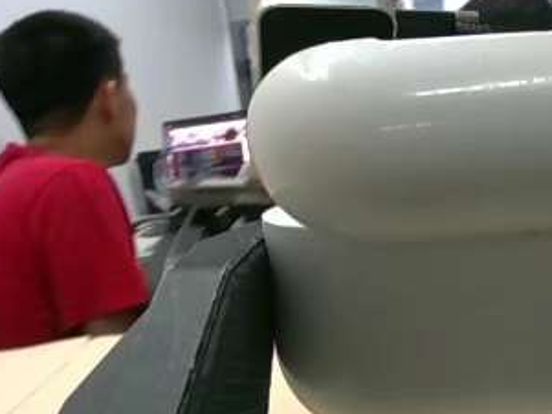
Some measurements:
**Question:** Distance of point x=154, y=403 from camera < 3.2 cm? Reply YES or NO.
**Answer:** NO

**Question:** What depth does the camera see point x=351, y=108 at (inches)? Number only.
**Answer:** 3.0

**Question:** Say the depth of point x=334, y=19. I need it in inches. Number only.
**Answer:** 7.5

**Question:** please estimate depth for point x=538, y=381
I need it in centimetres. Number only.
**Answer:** 8.9

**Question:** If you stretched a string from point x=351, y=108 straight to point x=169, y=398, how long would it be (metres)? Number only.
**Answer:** 0.033

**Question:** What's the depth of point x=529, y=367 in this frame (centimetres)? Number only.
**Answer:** 8.8

